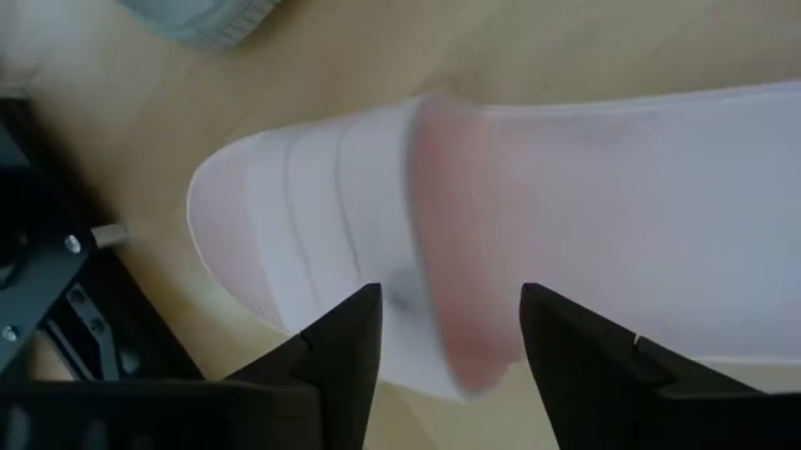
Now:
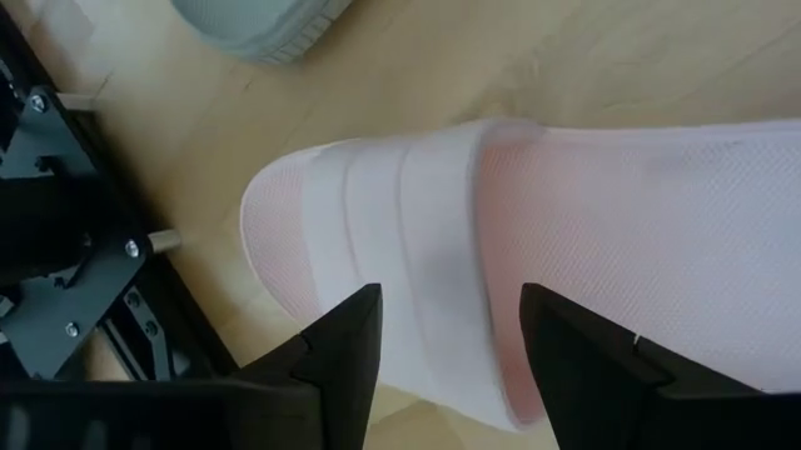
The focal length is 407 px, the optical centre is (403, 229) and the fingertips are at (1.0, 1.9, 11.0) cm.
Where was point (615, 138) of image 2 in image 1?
[547, 117]
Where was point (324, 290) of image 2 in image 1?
[274, 281]
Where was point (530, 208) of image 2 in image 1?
[470, 187]
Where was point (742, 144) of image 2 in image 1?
[672, 113]
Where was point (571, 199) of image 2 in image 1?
[508, 177]
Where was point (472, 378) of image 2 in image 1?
[419, 355]
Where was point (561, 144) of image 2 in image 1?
[497, 119]
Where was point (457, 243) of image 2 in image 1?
[395, 220]
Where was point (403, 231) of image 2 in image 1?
[342, 211]
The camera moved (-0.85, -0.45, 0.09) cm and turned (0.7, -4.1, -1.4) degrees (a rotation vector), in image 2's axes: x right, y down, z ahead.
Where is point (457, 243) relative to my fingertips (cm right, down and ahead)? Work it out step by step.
Same point in image 1: (395, 220)
Lens distortion: small
Without the rotation = (395, 220) rotated by (-0.7, 4.1, 1.4) degrees = (424, 225)
Shift in x = 424 - 457 = -33 px
Pixels from centre = 424 - 403 = 21 px
Depth = (focal length * move right - pixels from centre * move ahead) / shift = (407 * (-0.85) - 21 * 0.09) / (-33) = (-345.95 - 1.89) / (-33) = -347.84 / (-33) = 10.5 cm
Right of the camera = (x - centre x) * depth / focal length = (457 - 403) * 10.5 / 407 = 1.4 cm
Down from the camera = (y - centre y) * depth / focal length = (243 - 229) * 10.5 / 407 = 0.4 cm
From the fingertips = (right, down, depth) - fingertips = (1.4, 0.4, 10.5) - (1.0, 1.9, 11.0) = (0.4, -1.5, -0.5) cm
Between the fingers? maybe
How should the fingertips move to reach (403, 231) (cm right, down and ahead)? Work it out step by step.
Same point in image 1: (342, 211)
Lens distortion: small
Without the rotation = (342, 211) rotated by (-0.7, 4.1, 1.4) degrees = (372, 215)
Shift in x = 372 - 403 = -31 px
Pixels from centre = 372 - 403 = -31 px
Depth = (focal length * move right - pixels from centre * move ahead) / shift = (407 * (-0.85) - (-31) * 0.09) / (-31) = (-345.95 - (-2.79)) / (-31) = -343.16 / (-31) = 11.1 cm
Right of the camera = (x - centre x) * depth / focal length = (403 - 403) * 11.1 / 407 = 0.0 cm
Down from the camera = (y - centre y) * depth / focal length = (231 - 229) * 11.1 / 407 = 0.1 cm
From the fingertips = (right, down, depth) - fingertips = (0.0, 0.1, 11.1) - (1.0, 1.9, 11.0) = (-1.0, -1.8, 0.1) cm
Between the fingers? maybe
